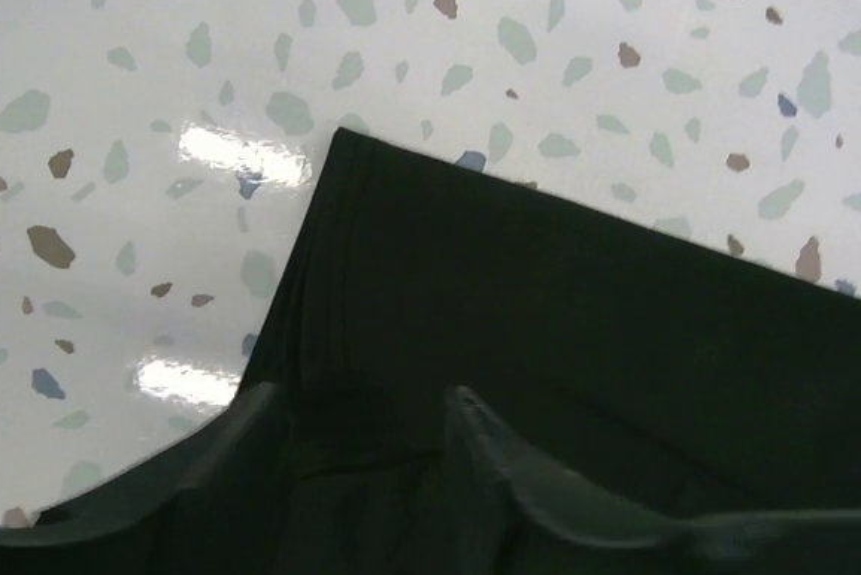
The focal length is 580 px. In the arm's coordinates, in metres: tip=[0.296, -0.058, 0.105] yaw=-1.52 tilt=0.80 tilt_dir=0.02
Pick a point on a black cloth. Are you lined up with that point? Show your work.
Black cloth: at (670, 366)
Where the gripper would land if it went straight down: (362, 350)
Offset right in the image ≈ 0.133 m
Offset up in the image ≈ -0.008 m
Image right, in the arm's axes = (cos(yaw), sin(yaw)) = (cos(-1.52), sin(-1.52)) = (0.051, -0.999)
Image up, in the arm's axes = (-sin(yaw), cos(yaw)) = (0.999, 0.051)
Move = offset right * image right + offset up * image up = 0.133 * (0.051, -0.999) + (-0.008) * (0.999, 0.051) = (-0.001, -0.133) m
Target = tip + move = (0.296, -0.058) + (-0.001, -0.133) = (0.295, -0.191) m
Length of the move = sqrt((-0.001)^2 + (-0.133)^2) = 0.133 m
Lined up (within 0.02 m)? 0.133 >= 0.02, so no
